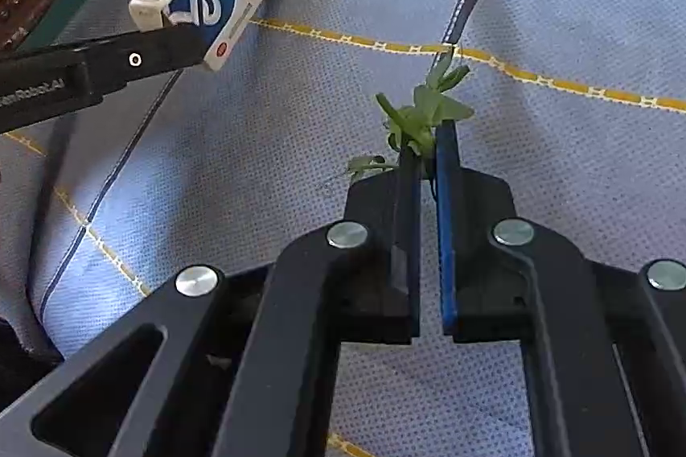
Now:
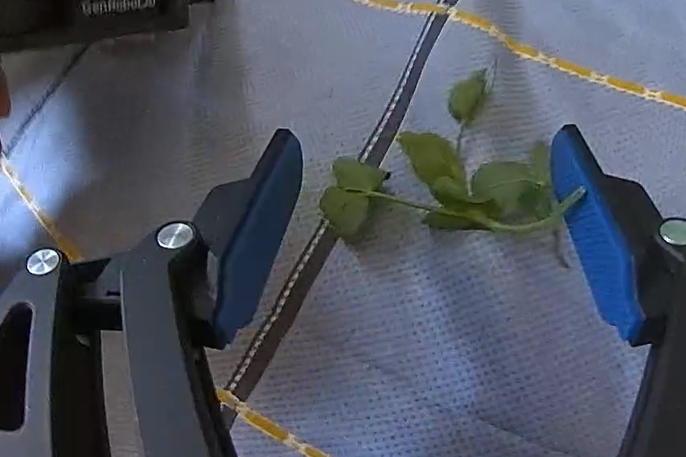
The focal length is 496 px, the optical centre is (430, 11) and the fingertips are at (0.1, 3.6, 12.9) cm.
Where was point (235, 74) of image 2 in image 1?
[270, 129]
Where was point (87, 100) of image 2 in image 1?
[154, 163]
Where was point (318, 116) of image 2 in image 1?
[342, 158]
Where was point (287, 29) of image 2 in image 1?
[313, 83]
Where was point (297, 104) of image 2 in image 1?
[324, 150]
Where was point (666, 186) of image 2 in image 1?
[663, 190]
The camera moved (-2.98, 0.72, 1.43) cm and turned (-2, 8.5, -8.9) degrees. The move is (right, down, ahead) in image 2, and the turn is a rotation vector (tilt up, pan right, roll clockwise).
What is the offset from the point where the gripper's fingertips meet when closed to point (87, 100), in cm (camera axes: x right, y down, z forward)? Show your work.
Match in image 1: (154, 163)
Lens distortion: too large to triangulate
Estimated depth ≈ 18.1 cm
Right of the camera ≈ -15.4 cm
Down from the camera ≈ 4.0 cm
From the fingertips = (right, down, depth) - fingertips = (-15.4, 4.0, 18.1) - (0.1, 3.6, 12.9) = (-15.5, 0.4, 5.2) cm
Would the fingertips close on that exact spot? no
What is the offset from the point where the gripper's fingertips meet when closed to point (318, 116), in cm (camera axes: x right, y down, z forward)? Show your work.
Match in image 1: (342, 158)
Lens distortion: small
Without the rotation = (342, 158) rotated by (2, -8.5, 8.9) degrees = (243, 123)
Parallax in x = 243 - 318 = -75 px
Pixels from centre = 243 - 430 = -187 px
Depth = (focal length * move right - pixels from centre * move ahead) / parallax = (496 * (-2.98) - (-187) * 1.43) / (-75) = (-1478.08 - (-267.41)) / (-75) = -1210.67 / (-75) = 16.1 cm
Right of the camera ≈ -3.8 cm
Down from the camera ≈ 3.5 cm
From the fingertips = (right, down, depth) - fingertips = (-3.8, 3.5, 16.1) - (0.1, 3.6, 12.9) = (-3.9, -0.1, 3.2) cm
Would the fingertips close on that exact spot? no
